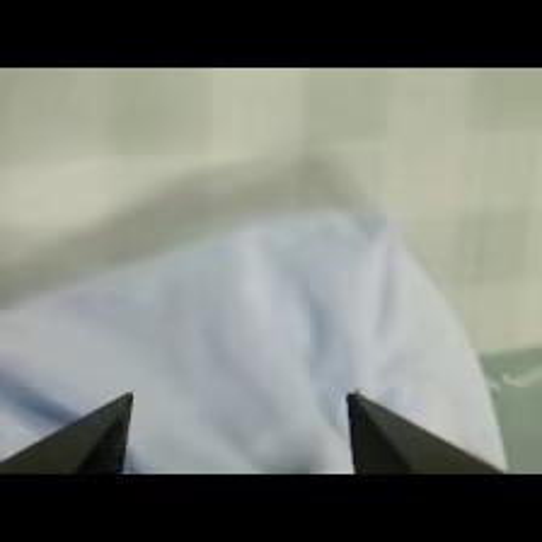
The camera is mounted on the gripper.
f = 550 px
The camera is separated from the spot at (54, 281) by 24.2 cm.
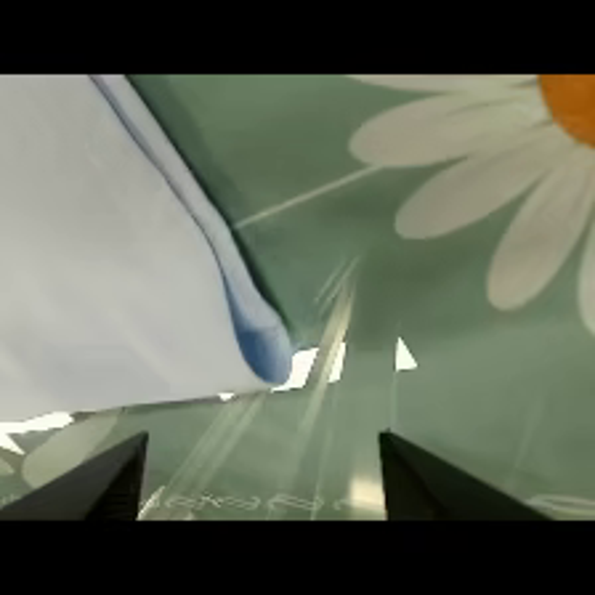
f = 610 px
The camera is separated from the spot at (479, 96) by 13.3 cm.
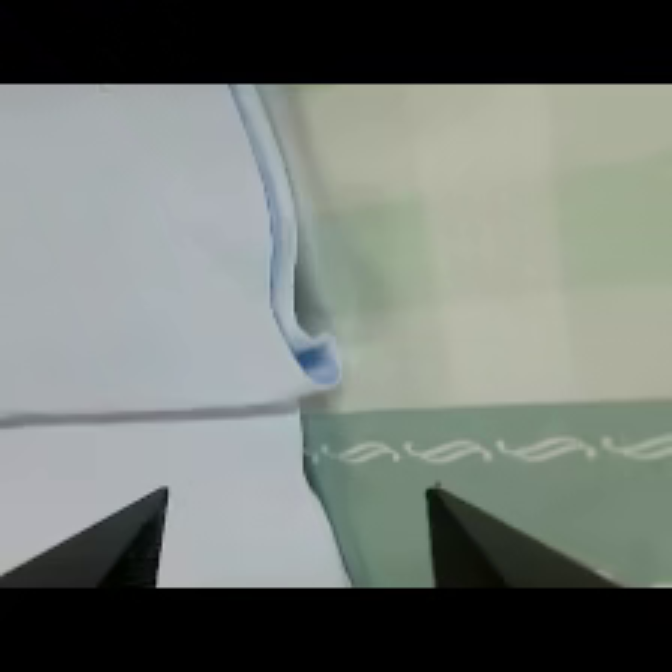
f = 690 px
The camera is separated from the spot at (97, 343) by 32.3 cm.
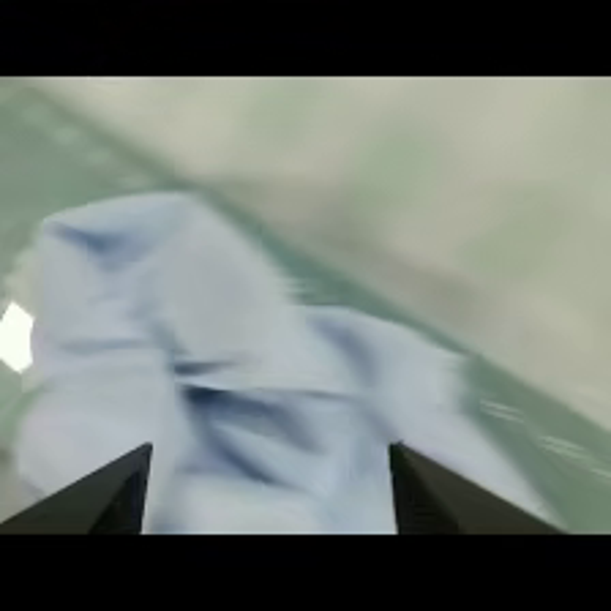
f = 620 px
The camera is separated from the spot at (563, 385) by 31.5 cm.
